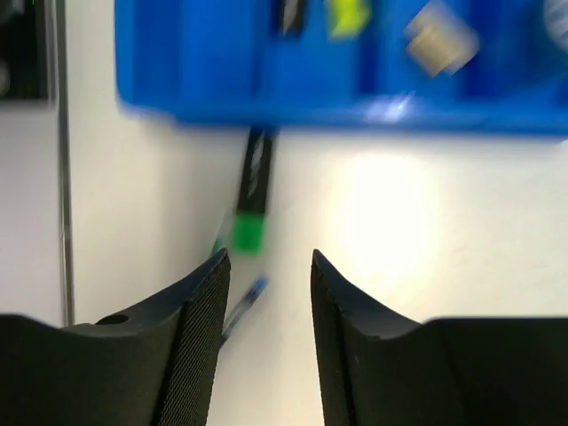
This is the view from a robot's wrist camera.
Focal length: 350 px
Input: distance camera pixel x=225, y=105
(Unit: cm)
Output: approx. 22.0 centimeters
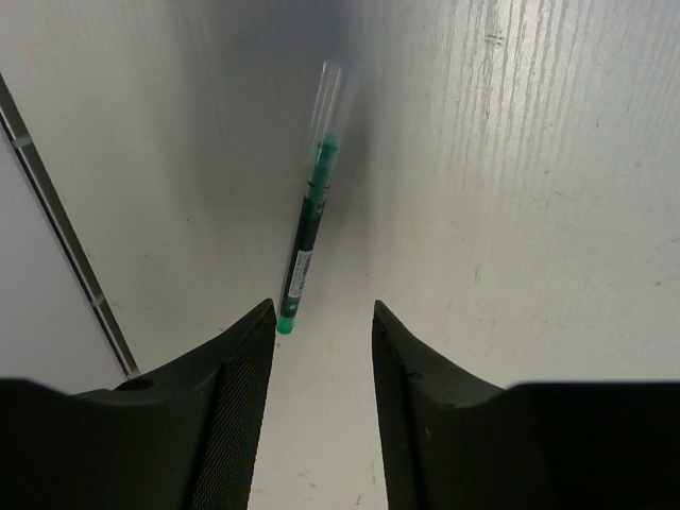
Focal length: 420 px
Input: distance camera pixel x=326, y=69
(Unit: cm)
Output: approx. 15.8 centimeters
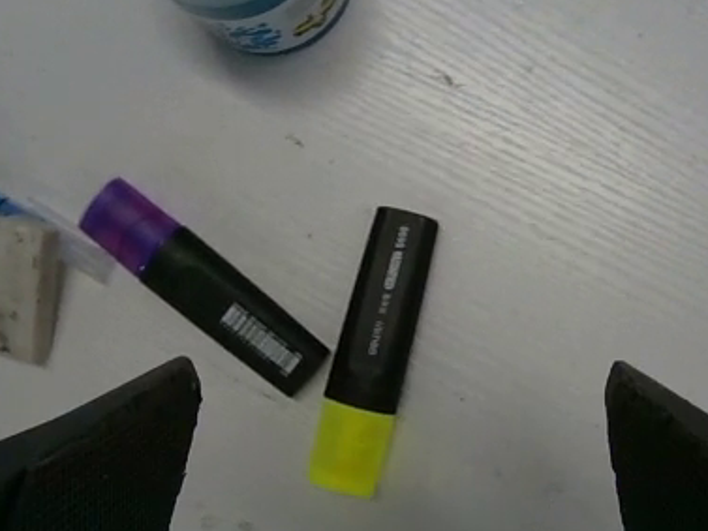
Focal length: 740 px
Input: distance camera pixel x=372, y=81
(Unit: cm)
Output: approx. 28.2 centimeters
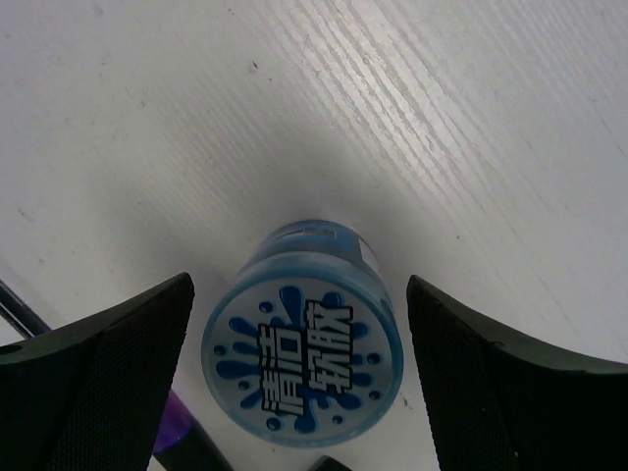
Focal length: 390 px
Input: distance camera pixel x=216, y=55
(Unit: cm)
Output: approx. 16.3 centimeters
